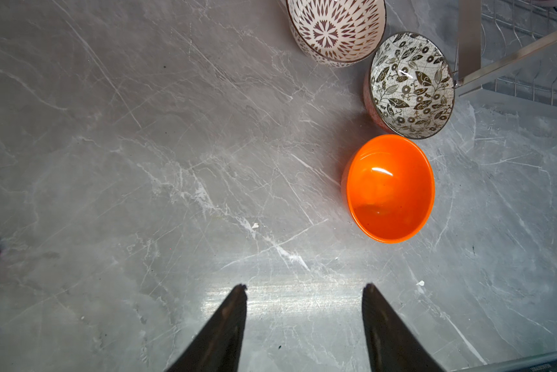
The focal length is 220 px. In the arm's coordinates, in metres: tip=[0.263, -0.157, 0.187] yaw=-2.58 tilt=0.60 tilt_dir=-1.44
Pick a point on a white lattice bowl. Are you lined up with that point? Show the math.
White lattice bowl: at (337, 14)
Where the gripper would land if lowered vertically: (266, 228)
Offset right in the image ≈ 0.084 m
Offset up in the image ≈ 0.247 m
Image right, in the arm's axes = (cos(yaw), sin(yaw)) = (cos(-2.58), sin(-2.58)) = (-0.846, -0.533)
Image up, in the arm's axes = (-sin(yaw), cos(yaw)) = (0.533, -0.846)
Move = offset right × image right + offset up × image up = 0.084 × (-0.846, -0.533) + 0.247 × (0.533, -0.846) = (0.061, -0.254) m
New position = tip + move = (0.263, -0.157) + (0.061, -0.254) = (0.324, -0.411) m
Length of the move = √(0.061² + (-0.254)²) = 0.261 m
Lined up (within 0.02 m)? 0.261 ≥ 0.02, so no
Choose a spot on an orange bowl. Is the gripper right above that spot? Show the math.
Orange bowl: at (388, 180)
Where the gripper would land if lowered vertically: (266, 228)
Offset right in the image ≈ 0.150 m
Offset up in the image ≈ 0.053 m
Image right, in the arm's axes = (cos(yaw), sin(yaw)) = (cos(-2.58), sin(-2.58)) = (-0.846, -0.533)
Image up, in the arm's axes = (-sin(yaw), cos(yaw)) = (0.533, -0.846)
Move = offset right × image right + offset up × image up = 0.150 × (-0.846, -0.533) + 0.053 × (0.533, -0.846) = (-0.099, -0.125) m
New position = tip + move = (0.263, -0.157) + (-0.099, -0.125) = (0.164, -0.282) m
Length of the move = √((-0.099)² + (-0.125)²) = 0.159 m
Lined up (within 0.02 m)? 0.159 ≥ 0.02, so no
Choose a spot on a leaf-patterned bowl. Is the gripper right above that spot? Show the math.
Leaf-patterned bowl: at (407, 84)
Where the gripper would land if lowered vertically: (266, 228)
Offset right in the image ≈ 0.188 m
Offset up in the image ≈ 0.176 m
Image right, in the arm's axes = (cos(yaw), sin(yaw)) = (cos(-2.58), sin(-2.58)) = (-0.846, -0.533)
Image up, in the arm's axes = (-sin(yaw), cos(yaw)) = (0.533, -0.846)
Move = offset right × image right + offset up × image up = 0.188 × (-0.846, -0.533) + 0.176 × (0.533, -0.846) = (-0.065, -0.249) m
New position = tip + move = (0.263, -0.157) + (-0.065, -0.249) = (0.198, -0.406) m
Length of the move = √((-0.065)² + (-0.249)²) = 0.257 m
Lined up (within 0.02 m)? 0.257 ≥ 0.02, so no
